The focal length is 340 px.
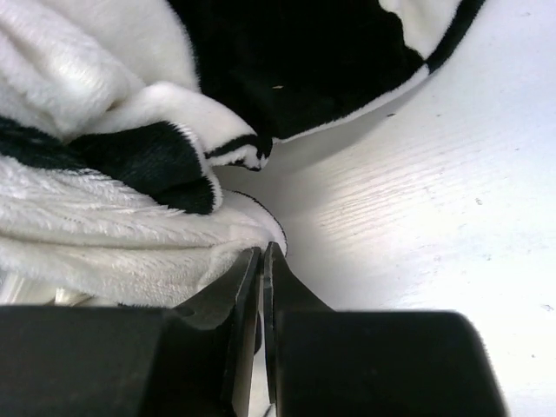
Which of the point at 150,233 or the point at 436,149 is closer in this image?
the point at 150,233

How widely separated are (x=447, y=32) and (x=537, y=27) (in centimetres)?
4.7

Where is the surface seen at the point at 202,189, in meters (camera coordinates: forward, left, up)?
(0.131, 0.029, 0.009)

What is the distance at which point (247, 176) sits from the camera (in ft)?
0.783

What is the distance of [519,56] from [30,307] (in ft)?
0.817

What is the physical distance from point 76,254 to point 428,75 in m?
0.209

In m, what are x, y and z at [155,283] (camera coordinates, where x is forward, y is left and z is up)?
(0.122, 0.044, -0.025)

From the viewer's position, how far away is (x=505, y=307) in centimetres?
18.9

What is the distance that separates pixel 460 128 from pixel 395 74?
50 millimetres

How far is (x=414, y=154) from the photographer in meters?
0.207

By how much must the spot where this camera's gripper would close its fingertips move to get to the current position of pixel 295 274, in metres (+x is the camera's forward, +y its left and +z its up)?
(0.075, -0.018, -0.023)

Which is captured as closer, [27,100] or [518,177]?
[27,100]

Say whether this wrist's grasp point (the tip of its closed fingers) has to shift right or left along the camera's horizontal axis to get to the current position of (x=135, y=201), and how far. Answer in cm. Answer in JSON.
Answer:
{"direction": "left", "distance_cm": 4.4}

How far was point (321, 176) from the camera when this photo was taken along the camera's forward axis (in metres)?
0.224

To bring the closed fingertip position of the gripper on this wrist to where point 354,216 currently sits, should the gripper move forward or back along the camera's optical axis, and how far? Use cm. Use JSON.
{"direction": "forward", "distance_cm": 6.7}

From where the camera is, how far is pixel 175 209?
5.06 inches

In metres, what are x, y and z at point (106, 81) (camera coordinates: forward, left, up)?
(0.114, 0.058, 0.045)

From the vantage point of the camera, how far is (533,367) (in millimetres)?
183

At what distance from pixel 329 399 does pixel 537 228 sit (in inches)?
8.25

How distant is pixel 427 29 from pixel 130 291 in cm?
21.2

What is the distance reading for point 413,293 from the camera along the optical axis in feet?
0.667

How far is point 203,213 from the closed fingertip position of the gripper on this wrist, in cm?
3.3

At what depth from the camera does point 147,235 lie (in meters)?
0.120

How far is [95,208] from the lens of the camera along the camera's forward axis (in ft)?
0.374
